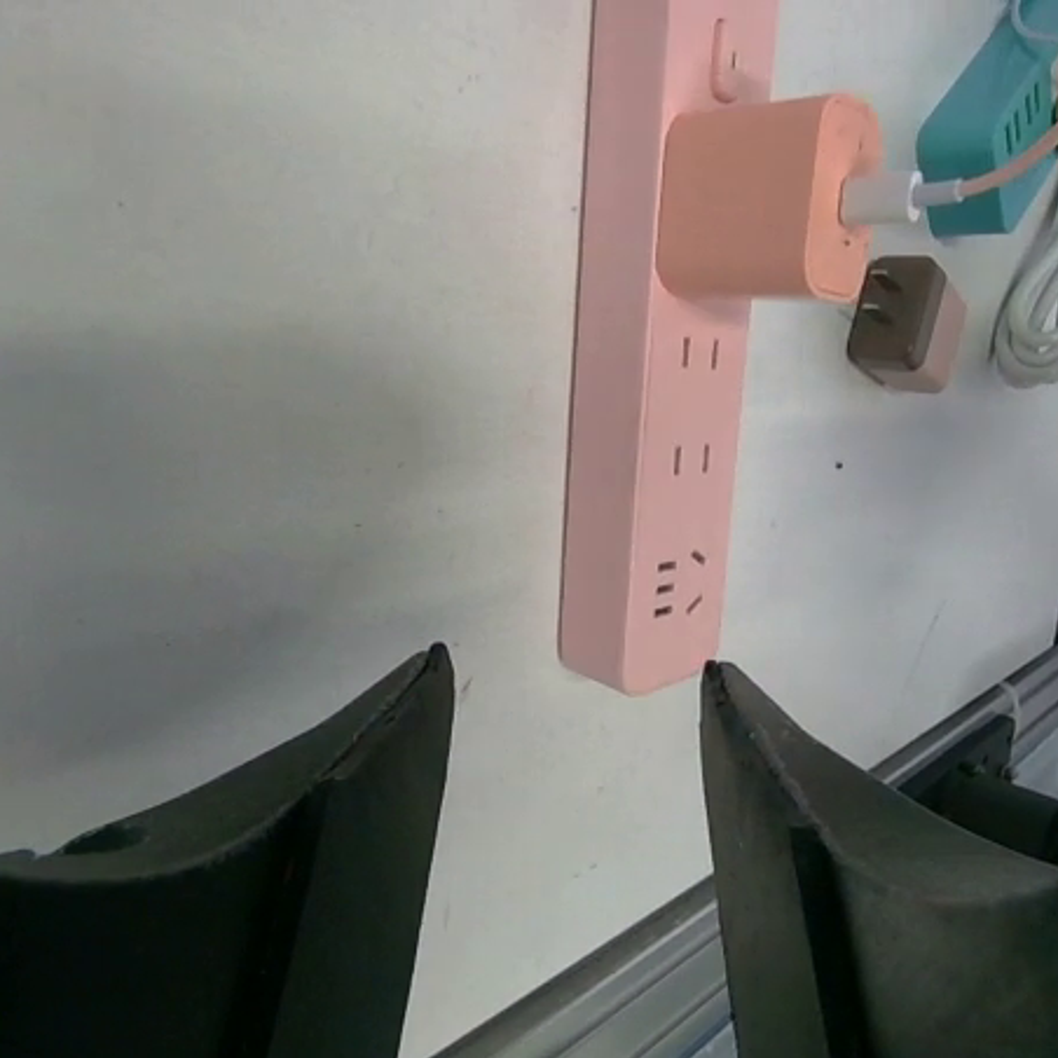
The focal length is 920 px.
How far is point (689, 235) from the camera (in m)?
0.215
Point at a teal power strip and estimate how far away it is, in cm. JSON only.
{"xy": [1014, 118], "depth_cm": 35.3}
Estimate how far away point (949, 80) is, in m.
0.369
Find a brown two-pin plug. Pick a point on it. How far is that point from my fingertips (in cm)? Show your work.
Where the fingertips would meet: pixel (575, 676), depth ≈ 14.9 cm
Brown two-pin plug: pixel (909, 321), depth ≈ 33.9 cm
Ahead = object depth - fingertip depth = 33.9 - 14.9 = 19.0 cm
Right of the fingertips ≈ 11.6 cm
Down from the fingertips ≈ -10.9 cm
Total distance = sqrt(ahead^2 + right^2 + down^2) = sqrt(19.0^2 + 11.6^2 + (-10.9)^2) = 24.8 cm
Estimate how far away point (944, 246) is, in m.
0.397
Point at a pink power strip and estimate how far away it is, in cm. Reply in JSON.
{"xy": [663, 354], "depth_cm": 22.9}
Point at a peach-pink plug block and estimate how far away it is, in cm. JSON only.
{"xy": [764, 195], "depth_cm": 19.9}
